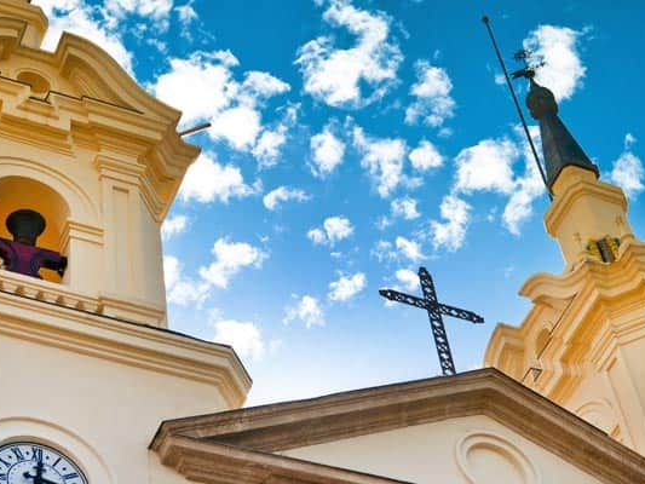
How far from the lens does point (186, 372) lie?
589 inches

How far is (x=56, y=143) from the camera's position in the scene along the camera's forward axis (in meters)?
17.3

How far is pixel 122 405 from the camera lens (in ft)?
46.7

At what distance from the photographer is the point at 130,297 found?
15623mm

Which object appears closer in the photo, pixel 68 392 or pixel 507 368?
pixel 68 392

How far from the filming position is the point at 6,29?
18.3 meters

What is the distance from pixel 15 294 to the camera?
14585 millimetres

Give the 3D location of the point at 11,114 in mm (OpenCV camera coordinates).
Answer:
(-3290, -1351, 17079)

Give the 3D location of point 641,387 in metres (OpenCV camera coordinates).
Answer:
(3.83, 1.75, 19.23)

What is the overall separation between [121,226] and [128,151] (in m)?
1.29

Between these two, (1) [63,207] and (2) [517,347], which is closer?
(1) [63,207]

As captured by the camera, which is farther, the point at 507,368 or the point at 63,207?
the point at 507,368

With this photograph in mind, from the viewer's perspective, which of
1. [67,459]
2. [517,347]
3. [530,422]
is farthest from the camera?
[517,347]

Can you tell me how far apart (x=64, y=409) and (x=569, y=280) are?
8.80m

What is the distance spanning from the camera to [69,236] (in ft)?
53.5

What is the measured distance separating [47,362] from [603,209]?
1072 cm

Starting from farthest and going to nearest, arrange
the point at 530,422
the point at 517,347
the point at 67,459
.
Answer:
the point at 517,347 → the point at 530,422 → the point at 67,459

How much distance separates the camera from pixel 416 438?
15.4m

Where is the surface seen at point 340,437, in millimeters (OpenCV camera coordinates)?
(169, 1821, 14984)

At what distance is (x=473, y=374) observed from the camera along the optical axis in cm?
1590

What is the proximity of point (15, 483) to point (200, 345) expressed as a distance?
9.16ft

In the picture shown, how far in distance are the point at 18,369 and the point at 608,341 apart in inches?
339

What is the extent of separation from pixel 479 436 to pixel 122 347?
12.0ft
